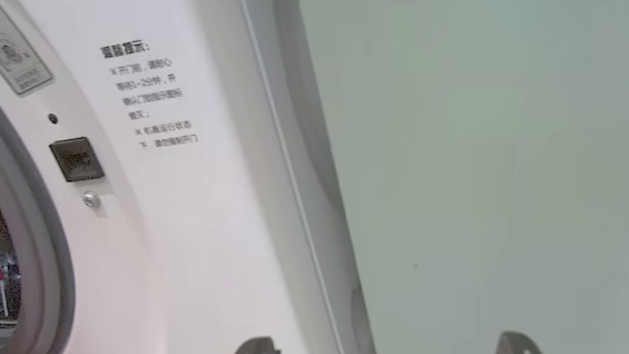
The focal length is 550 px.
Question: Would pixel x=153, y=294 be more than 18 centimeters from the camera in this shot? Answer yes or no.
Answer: Yes

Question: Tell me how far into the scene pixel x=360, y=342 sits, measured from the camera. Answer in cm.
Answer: About 33.4 centimeters

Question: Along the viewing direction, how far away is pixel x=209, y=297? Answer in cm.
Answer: About 30.8 centimeters

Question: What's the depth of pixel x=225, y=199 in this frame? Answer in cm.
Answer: About 27.7 centimeters

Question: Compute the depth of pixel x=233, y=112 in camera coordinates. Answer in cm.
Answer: About 26.0 centimeters

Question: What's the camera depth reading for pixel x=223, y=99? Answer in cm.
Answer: About 25.6 centimeters

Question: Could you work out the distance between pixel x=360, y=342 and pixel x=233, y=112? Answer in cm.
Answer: About 16.6 centimeters

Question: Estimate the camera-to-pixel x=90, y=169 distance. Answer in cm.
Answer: About 30.9 centimeters

